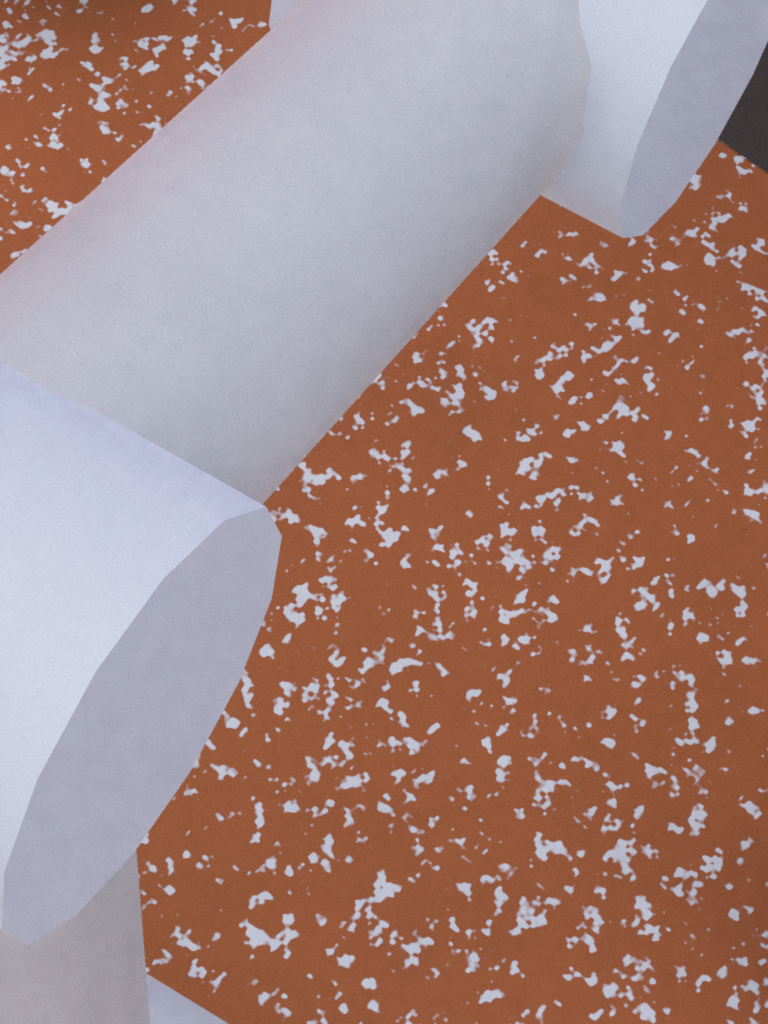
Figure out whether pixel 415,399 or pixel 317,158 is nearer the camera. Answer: pixel 317,158
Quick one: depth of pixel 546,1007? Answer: 38.8 in
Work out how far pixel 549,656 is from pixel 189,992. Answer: 6.9 in
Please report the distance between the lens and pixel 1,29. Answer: 45.9 in
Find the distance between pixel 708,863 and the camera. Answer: 39.7 in
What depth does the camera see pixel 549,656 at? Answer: 41.1 in
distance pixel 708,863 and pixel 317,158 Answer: 16.8 in
